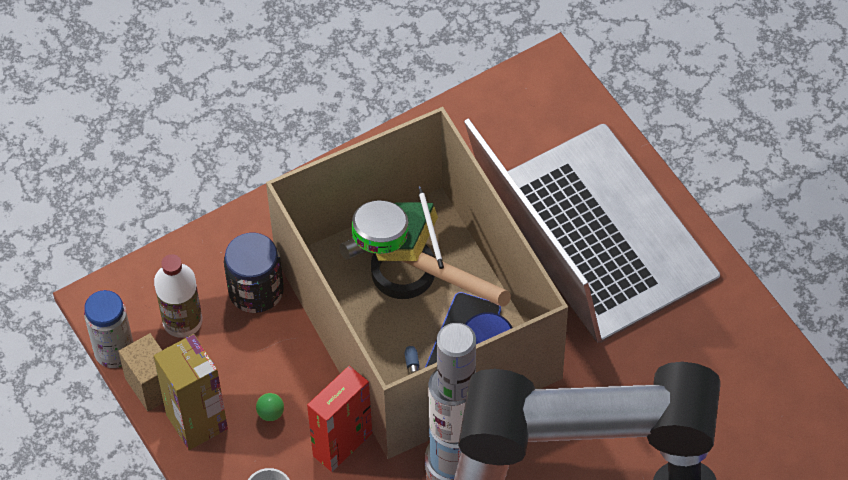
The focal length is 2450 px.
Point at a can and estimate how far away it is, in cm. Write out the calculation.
Position in the image: (455, 360)
Edges: (437, 361), (475, 361)
Size in pixels = 475 - 437 = 38 px
Real size ~ 5.1 cm
Distance from the camera = focal length * real size / size in pixels = 2450 * 5.1 / 38 = 328.8 cm
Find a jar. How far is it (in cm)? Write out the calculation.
Position in the image: (107, 327)
Edges: (89, 333), (128, 324)
Size in pixels = sqrt((128 - 89)**2 + (333 - 324)**2) = 40 px
Real size ~ 6.0 cm
Distance from the camera = focal length * real size / size in pixels = 2450 * 6.0 / 40 = 367.5 cm
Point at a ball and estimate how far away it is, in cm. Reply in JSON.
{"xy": [270, 407], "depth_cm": 370.2}
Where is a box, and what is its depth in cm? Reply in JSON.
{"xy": [191, 391], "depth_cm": 357.3}
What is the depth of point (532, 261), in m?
3.634
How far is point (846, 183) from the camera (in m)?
4.839
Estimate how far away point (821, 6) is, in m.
5.067
